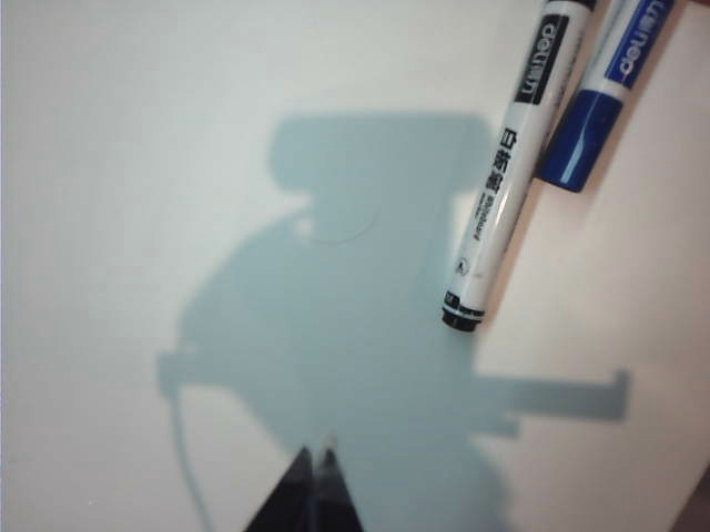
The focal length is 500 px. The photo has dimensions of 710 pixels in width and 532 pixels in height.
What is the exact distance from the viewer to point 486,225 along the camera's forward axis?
0.570ft

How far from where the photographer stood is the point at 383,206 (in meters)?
0.19

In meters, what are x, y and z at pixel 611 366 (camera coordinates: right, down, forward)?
(0.090, 0.036, 0.185)

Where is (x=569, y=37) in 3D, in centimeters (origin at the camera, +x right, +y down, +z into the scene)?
(6.5, -7.3, 15.9)

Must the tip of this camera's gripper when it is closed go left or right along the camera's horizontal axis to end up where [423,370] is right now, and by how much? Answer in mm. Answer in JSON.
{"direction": "right", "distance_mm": 33}

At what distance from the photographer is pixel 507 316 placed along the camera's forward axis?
0.19 meters

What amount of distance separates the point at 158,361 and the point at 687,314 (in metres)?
0.21

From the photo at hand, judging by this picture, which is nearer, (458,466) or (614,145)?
(614,145)

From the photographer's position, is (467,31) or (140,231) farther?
(140,231)

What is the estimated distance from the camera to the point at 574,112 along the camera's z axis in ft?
0.55

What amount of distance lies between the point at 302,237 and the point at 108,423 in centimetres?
13.2

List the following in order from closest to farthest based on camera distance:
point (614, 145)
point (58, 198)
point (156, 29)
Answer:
point (614, 145)
point (156, 29)
point (58, 198)

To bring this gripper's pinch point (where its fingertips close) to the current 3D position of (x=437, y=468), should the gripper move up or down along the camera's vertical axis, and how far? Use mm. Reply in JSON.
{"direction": "down", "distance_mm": 44}

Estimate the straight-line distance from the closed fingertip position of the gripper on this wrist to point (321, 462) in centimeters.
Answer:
13.0

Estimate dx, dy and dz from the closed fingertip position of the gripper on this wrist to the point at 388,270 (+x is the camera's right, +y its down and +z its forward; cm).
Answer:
(1.9, -3.7, 10.3)

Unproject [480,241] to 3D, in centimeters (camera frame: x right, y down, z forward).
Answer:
(4.0, -0.9, 17.5)

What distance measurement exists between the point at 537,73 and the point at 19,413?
0.903 feet

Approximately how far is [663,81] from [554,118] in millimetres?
38

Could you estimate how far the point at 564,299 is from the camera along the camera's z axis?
0.606 ft

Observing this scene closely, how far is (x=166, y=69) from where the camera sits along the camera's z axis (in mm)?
204

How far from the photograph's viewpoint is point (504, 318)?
0.19 meters

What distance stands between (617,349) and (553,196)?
0.06m

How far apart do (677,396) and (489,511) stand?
0.08 m

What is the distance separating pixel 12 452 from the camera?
0.25m

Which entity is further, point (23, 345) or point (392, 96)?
point (23, 345)

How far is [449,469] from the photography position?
204mm

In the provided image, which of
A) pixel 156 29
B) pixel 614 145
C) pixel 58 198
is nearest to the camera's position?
pixel 614 145
